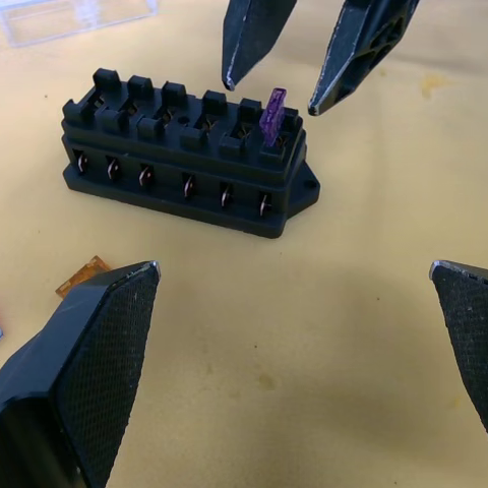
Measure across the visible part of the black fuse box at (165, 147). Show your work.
True span: about 10.9 cm
Opposite edges: (61, 124), (318, 182)
Span in the image = sqrt((318 - 61)^2 + (182 - 124)^2) = 263 px
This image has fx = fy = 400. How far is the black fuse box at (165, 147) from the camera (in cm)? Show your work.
Depth = focal length * true span / span in the image = 400 * 10.9 / 263 = 16.6 cm
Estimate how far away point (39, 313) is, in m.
0.140
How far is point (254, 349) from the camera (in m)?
0.136
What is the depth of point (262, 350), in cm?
13.6
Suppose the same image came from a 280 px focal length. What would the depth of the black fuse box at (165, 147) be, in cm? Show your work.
Depth = focal length * true span / span in the image = 280 * 10.9 / 263 = 11.6 cm
